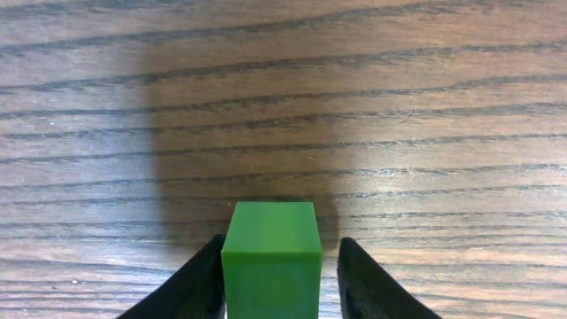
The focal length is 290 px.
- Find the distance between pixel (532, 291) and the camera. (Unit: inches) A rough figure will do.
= 5
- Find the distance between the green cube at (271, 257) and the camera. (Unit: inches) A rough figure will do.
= 3
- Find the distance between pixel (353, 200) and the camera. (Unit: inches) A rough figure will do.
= 4
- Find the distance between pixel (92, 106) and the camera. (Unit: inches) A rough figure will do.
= 4
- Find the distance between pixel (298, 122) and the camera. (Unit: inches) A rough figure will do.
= 4
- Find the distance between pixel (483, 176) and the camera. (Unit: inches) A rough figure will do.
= 4
